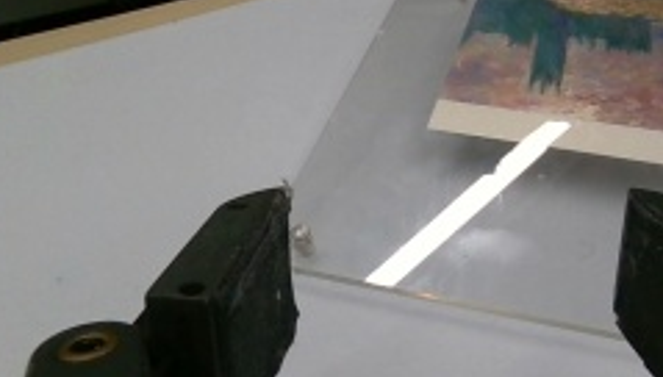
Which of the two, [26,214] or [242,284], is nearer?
[242,284]

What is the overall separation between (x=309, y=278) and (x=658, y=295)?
0.556 ft

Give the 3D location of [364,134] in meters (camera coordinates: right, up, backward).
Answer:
(0.019, 0.029, -0.332)

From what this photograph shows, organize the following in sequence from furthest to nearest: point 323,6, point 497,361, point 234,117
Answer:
point 323,6
point 234,117
point 497,361

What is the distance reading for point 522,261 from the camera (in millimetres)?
242

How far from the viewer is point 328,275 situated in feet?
0.790

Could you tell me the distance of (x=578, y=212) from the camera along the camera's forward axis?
0.874 feet

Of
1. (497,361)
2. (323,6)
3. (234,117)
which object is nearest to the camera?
(497,361)

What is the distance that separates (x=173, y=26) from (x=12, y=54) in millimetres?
118

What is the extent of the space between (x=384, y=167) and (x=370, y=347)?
11.6cm

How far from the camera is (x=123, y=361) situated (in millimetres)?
70

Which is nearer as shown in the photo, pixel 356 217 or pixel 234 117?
pixel 356 217

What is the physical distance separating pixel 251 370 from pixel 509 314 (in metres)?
0.158

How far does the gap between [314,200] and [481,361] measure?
11.7 cm

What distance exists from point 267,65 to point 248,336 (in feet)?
1.133

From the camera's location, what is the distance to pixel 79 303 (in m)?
0.244

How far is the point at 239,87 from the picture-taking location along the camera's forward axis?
0.389 meters

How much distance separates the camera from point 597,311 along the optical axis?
21.6 cm

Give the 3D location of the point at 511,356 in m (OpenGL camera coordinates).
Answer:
(0.064, -0.059, -0.204)

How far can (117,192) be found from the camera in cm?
30.4

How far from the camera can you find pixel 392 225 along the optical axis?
0.880 ft

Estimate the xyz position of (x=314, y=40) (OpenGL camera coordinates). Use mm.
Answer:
(-10, 105, -443)

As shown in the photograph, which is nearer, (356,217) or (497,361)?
(497,361)
